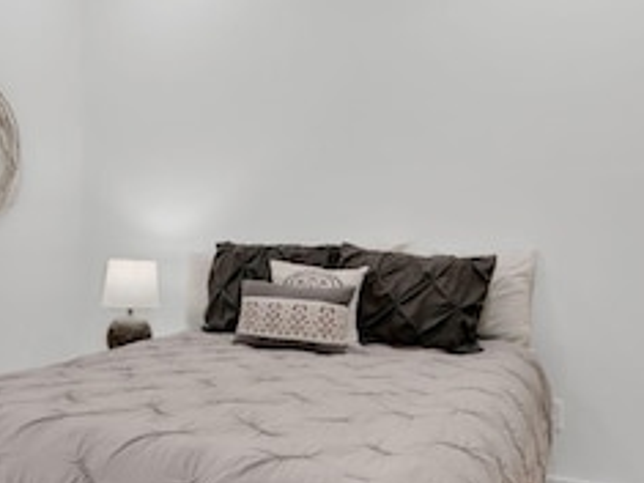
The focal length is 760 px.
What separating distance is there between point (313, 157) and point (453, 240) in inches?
30.1

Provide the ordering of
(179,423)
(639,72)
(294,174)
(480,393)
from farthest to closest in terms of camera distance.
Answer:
(294,174) → (639,72) → (480,393) → (179,423)

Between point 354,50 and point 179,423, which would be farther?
point 354,50

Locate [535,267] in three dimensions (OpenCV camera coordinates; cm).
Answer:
(83, 10, 322)

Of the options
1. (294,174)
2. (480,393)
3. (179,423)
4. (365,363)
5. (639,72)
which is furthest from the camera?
(294,174)

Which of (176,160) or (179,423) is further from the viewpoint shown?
(176,160)

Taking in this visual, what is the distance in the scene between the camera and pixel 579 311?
320 centimetres

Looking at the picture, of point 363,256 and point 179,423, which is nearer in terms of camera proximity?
point 179,423

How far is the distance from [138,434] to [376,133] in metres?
2.23

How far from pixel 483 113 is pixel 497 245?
559 mm

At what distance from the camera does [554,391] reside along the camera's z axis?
3.22 metres

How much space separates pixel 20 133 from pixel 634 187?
2795 millimetres

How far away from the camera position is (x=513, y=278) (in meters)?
3.15

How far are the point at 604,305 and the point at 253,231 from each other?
1577 millimetres

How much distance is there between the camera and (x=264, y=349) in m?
2.83

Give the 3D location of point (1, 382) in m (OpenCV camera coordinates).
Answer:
(-0.90, 0.39, 2.04)

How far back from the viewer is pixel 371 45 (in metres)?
3.55

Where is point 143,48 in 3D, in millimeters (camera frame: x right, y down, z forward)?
(-978, -1049, 4034)

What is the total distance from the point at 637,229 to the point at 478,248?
59cm

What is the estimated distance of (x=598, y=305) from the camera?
3179mm

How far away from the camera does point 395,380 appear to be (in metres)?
2.35

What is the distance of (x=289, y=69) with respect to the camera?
371 cm

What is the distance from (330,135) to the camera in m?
3.62
